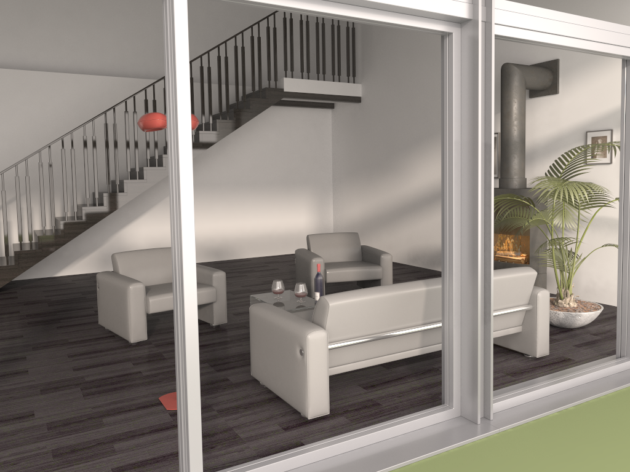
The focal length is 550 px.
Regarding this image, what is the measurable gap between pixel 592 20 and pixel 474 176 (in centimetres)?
141

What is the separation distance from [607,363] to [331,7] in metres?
3.04

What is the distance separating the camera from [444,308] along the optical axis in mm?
3111

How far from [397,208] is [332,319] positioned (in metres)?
5.77

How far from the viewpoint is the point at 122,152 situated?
27.8 feet

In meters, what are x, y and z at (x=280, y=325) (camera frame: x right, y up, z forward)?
(-0.21, -0.67, 3.32)

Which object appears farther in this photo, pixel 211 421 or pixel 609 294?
pixel 609 294

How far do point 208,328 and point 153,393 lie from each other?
5.07 ft

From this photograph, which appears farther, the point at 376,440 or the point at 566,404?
the point at 566,404

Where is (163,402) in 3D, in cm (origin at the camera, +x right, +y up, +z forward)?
(-95, -117, 341)

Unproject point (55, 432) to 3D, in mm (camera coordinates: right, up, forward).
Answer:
(-1454, -1218, 3050)

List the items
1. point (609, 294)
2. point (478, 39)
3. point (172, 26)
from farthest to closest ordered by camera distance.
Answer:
point (609, 294), point (478, 39), point (172, 26)

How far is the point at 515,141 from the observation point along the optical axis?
234 inches

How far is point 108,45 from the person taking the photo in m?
9.24

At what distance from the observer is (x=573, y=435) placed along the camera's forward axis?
2.90 metres

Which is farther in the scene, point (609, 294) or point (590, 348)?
point (609, 294)

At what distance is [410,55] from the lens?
8298 millimetres

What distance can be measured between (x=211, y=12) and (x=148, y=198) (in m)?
3.84

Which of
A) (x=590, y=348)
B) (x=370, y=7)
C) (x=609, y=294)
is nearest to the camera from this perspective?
(x=370, y=7)

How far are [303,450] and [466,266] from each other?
1.29 meters

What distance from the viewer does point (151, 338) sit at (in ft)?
15.8

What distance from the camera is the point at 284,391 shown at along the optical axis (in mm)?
3303

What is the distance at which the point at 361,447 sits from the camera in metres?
2.77
